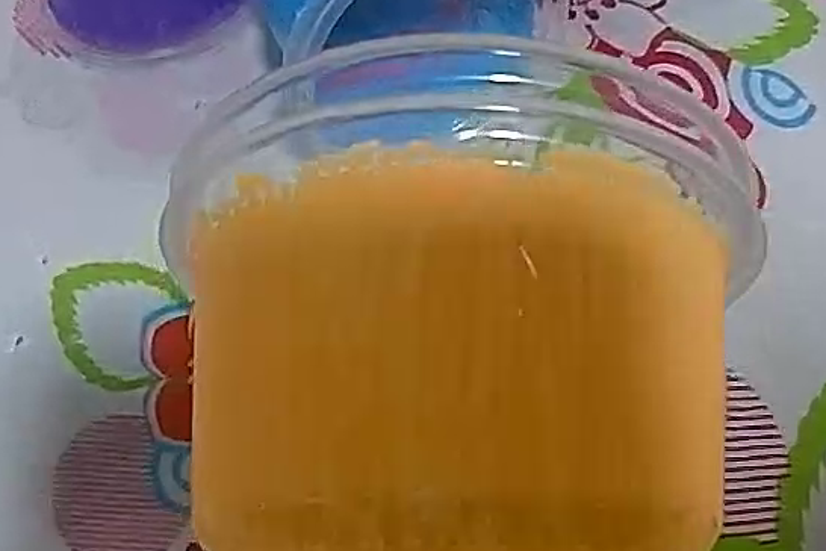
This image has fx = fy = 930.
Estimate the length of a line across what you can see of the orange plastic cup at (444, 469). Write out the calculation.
True size ≈ 5.4 cm
Endpoints: (194, 496), (720, 440)
Apparent size = √((720 - 194)² + (496 - 440)²) = 529 px
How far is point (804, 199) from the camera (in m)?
0.268
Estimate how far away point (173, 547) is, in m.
0.201
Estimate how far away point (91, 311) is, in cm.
22.6
